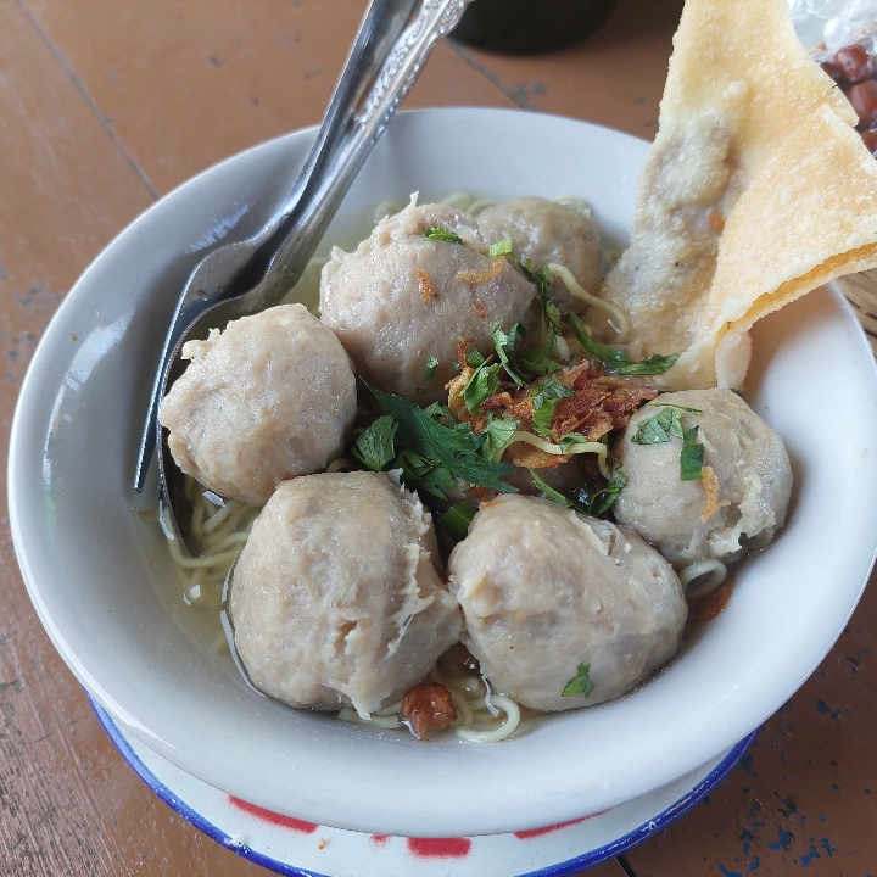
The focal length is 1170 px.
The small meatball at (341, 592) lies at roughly 8 in from the camera.
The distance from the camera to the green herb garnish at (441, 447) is 10 in.
